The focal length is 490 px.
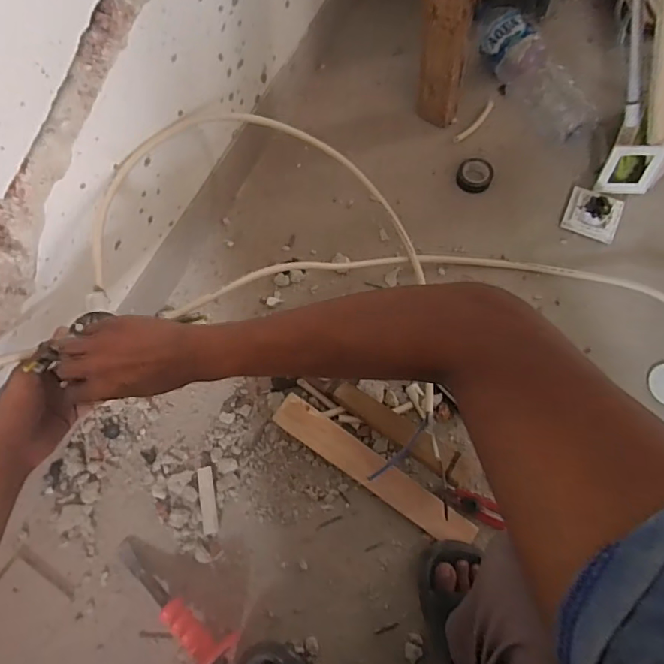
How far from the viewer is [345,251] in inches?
31.57

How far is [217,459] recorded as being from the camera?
692 mm

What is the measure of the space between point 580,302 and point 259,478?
536 mm

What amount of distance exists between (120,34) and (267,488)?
562 millimetres

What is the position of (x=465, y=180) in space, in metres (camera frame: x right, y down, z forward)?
(0.216, -0.246, 0.804)

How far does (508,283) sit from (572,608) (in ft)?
2.09

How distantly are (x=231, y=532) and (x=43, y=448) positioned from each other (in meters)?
0.29

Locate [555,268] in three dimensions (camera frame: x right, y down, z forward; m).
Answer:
(0.344, -0.098, 0.767)

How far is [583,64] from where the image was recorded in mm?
906

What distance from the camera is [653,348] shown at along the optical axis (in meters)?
0.73

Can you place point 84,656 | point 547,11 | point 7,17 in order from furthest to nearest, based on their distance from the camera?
point 547,11 → point 84,656 → point 7,17

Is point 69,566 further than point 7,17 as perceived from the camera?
Yes

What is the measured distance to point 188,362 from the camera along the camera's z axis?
434 mm

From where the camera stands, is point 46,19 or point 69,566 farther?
point 69,566

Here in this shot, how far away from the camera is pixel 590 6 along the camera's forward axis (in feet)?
3.00

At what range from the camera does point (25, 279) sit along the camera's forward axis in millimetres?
503

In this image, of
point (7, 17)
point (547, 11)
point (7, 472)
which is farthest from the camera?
point (547, 11)

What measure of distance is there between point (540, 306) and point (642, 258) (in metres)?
0.17

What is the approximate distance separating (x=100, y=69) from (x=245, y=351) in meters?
0.33

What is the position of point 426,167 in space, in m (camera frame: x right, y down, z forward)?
(0.162, -0.285, 0.852)

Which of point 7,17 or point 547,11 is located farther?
point 547,11

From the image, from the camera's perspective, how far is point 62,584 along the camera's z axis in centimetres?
63.8

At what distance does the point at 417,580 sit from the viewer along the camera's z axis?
2.080ft
